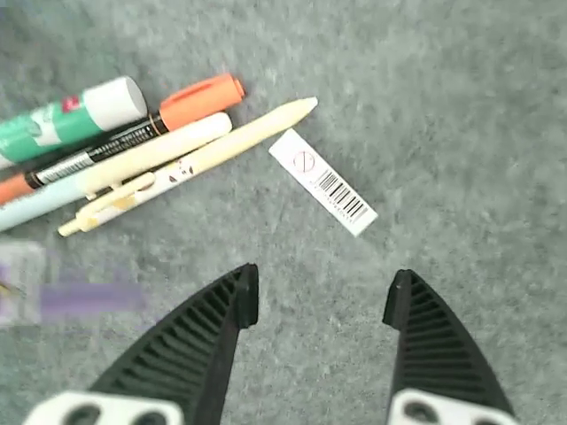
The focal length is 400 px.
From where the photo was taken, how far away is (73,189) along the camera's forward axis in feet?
0.628

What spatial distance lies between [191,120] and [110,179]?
48mm

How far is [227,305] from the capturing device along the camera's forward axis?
0.375 feet

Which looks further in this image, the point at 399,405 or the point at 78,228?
the point at 78,228

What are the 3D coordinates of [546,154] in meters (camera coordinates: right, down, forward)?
(0.123, -0.028, 0.195)

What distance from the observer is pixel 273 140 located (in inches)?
7.75

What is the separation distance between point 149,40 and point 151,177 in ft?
0.217

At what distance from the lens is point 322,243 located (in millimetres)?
203

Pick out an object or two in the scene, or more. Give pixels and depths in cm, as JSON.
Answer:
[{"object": "small white barcode label", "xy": [323, 181], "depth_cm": 18.5}, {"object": "white pen", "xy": [134, 159], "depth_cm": 18.9}, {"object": "cream pen", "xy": [213, 146], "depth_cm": 18.9}, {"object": "green-and-white glue stick", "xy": [71, 112], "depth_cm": 18.1}, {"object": "orange marker", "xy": [182, 102], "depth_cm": 18.6}]

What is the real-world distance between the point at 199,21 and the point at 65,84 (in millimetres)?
73

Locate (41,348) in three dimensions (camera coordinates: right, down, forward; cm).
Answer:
(-13.5, 7.3, 21.5)

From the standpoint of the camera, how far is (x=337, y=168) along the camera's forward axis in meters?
0.198

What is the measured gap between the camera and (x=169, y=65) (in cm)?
19.3

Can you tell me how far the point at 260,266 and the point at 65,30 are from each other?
14.9cm

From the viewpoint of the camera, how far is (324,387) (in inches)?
8.43

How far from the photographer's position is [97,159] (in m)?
0.191

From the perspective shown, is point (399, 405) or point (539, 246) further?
point (539, 246)
